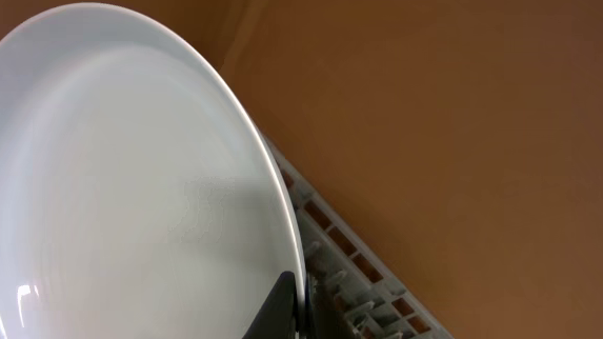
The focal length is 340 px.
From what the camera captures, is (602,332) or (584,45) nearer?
(584,45)

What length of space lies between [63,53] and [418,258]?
19.89 inches

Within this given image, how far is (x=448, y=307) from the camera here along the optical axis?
1.707 feet

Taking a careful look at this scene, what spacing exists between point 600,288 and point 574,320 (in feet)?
0.19

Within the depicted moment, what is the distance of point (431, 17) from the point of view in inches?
15.78

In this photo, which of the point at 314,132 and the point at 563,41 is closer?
the point at 563,41

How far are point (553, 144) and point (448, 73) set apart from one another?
14.0 cm

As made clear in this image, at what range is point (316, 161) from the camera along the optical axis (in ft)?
1.81

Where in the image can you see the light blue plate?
[124, 196]

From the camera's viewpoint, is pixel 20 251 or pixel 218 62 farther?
pixel 218 62

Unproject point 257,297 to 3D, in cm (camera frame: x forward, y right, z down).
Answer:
(12.2, -1.6, 4.5)

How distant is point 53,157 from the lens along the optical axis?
0.15 meters

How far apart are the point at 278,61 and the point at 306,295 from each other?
49.2cm

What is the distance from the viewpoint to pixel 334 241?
514mm

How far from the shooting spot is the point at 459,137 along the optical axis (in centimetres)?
43.2

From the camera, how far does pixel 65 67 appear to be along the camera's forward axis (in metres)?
0.14

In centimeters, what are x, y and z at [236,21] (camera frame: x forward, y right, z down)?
(53.0, -10.3, -23.3)

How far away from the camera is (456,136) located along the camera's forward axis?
433mm
